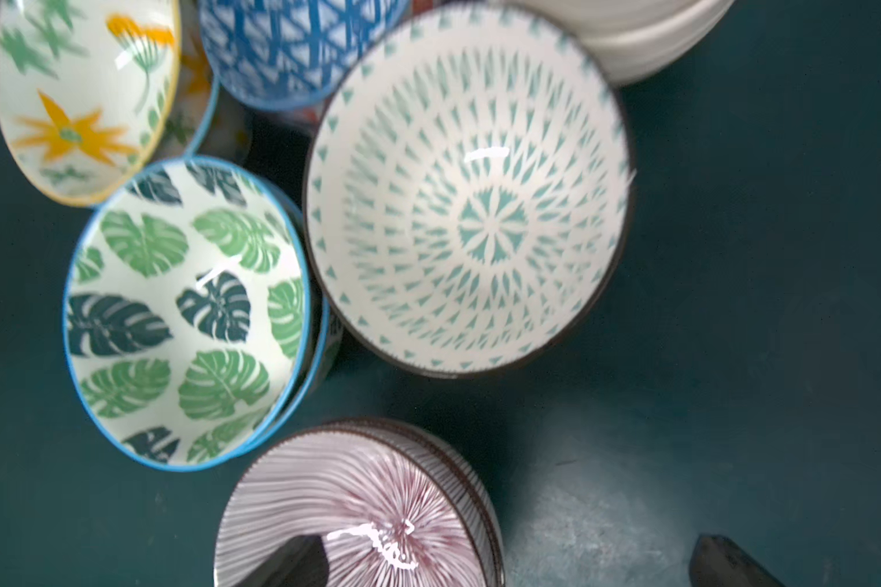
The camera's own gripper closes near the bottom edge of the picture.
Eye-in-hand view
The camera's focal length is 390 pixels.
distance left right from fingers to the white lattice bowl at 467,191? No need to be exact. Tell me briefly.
Looks like 13 millimetres left.

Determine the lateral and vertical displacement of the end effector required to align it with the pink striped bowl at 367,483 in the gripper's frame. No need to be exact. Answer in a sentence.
You'd move 55 millimetres left and 37 millimetres down.

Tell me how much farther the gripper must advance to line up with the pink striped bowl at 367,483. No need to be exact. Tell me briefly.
About 61 millimetres.

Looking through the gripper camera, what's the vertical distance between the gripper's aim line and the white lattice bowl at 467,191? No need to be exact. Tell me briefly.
Looks like 65 millimetres up.

